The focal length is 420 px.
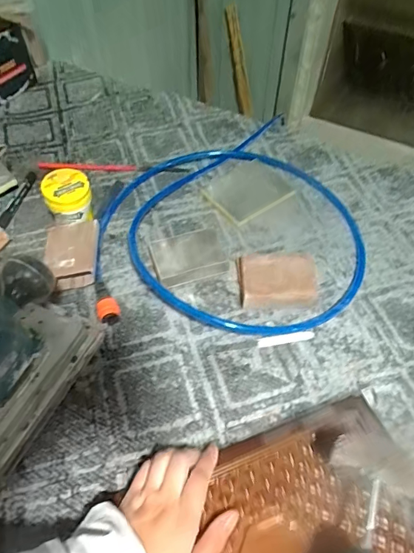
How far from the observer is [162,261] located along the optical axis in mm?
575

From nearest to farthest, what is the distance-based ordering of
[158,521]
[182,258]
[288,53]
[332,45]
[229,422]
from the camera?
[158,521] < [229,422] < [182,258] < [288,53] < [332,45]

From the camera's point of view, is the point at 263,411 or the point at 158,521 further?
the point at 263,411

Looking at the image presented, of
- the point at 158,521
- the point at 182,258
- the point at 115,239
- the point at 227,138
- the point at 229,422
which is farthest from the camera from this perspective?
the point at 227,138

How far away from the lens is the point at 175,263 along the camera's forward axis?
1.872 ft

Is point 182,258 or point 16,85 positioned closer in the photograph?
point 182,258

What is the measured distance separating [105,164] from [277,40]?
44.94 inches

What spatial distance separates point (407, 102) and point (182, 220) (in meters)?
1.900

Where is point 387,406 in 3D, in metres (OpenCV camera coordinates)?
(0.206, 0.148, 0.476)

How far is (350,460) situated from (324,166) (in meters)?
0.506

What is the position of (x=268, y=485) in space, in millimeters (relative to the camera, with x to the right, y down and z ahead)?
(60, 203, 408)

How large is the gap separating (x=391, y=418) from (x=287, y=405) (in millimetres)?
116

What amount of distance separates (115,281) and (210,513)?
0.321 m

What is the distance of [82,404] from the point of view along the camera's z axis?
1.559 ft

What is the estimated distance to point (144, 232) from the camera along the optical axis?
2.092ft

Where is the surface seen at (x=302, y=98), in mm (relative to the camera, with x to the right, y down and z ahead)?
(372, -691, 1628)

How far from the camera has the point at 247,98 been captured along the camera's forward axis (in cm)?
176.6

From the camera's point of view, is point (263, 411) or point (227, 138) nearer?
point (263, 411)

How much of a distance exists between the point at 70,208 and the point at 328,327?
38.4 centimetres

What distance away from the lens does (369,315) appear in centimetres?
55.1

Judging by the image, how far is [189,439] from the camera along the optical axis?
0.449m

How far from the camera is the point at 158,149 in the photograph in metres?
0.759

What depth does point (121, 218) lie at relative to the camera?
2.161 ft
